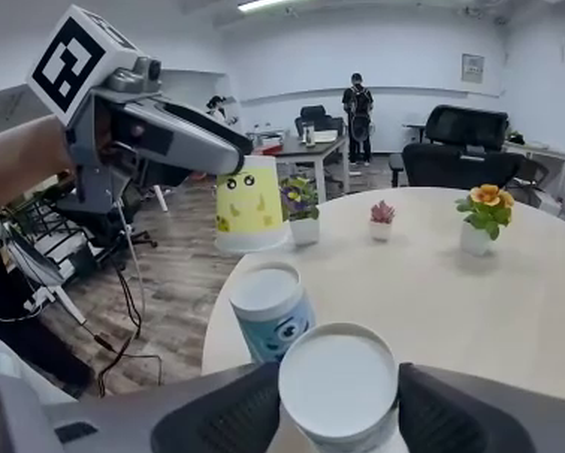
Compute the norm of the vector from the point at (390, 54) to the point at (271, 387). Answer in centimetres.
512.6 cm or so.

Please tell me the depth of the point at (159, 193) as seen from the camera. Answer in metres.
I'd estimate 3.653 m.

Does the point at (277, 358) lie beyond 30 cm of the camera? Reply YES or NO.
NO

